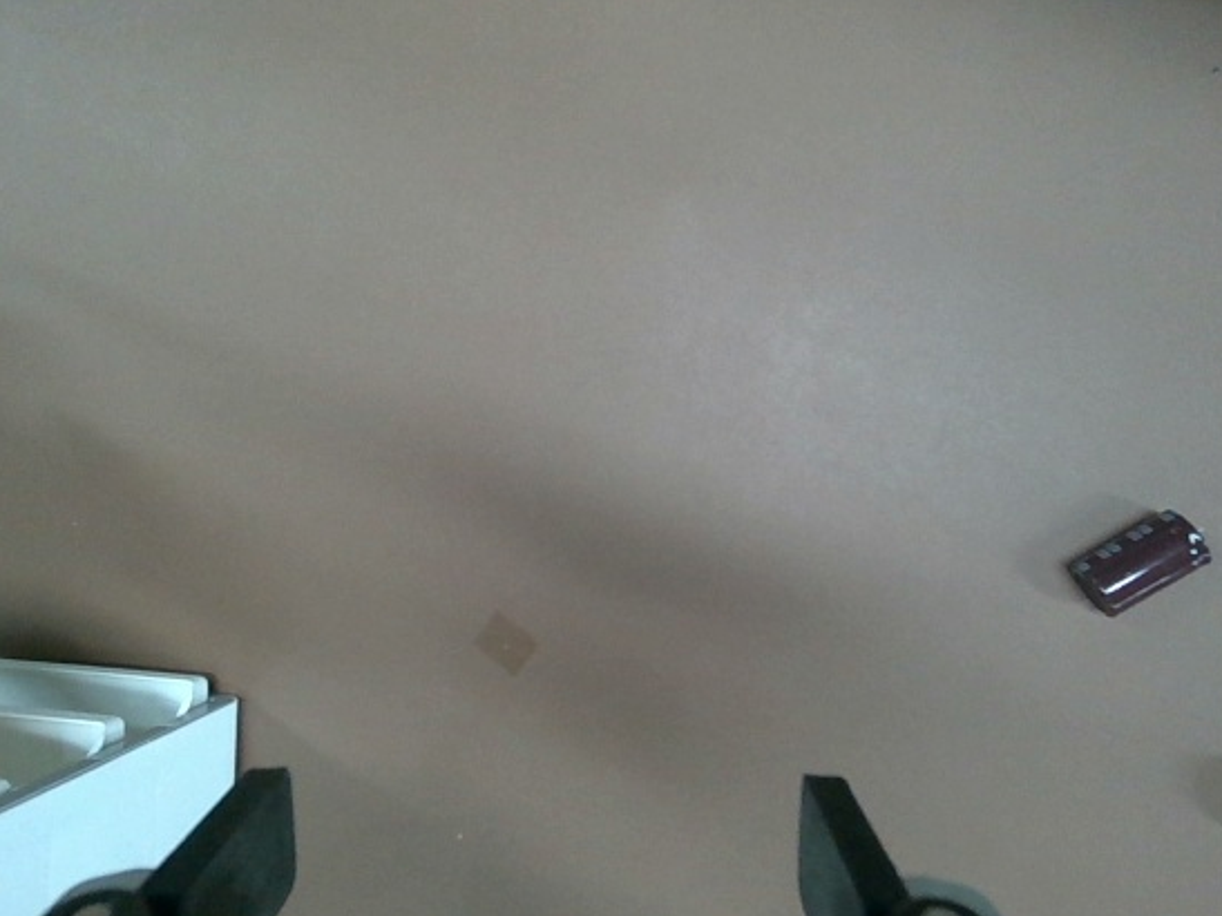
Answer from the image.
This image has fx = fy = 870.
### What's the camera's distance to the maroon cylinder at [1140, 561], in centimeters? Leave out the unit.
39.6

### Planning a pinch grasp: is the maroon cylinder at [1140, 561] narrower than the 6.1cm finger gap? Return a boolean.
true

